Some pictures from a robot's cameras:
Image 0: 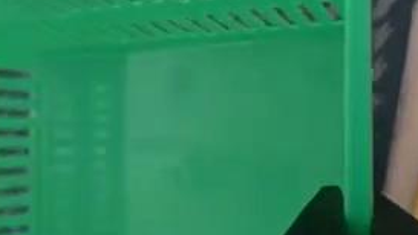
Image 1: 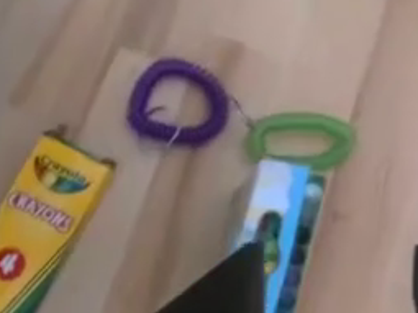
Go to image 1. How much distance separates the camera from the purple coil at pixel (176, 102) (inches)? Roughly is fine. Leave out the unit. 12
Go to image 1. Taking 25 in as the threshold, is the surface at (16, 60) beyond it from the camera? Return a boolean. False
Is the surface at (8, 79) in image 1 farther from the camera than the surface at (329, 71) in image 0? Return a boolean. True
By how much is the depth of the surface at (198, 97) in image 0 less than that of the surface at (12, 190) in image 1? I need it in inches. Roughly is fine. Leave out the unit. 3
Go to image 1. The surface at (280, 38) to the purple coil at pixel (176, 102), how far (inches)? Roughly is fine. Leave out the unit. 3
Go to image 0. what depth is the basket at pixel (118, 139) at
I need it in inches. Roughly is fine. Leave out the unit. 8
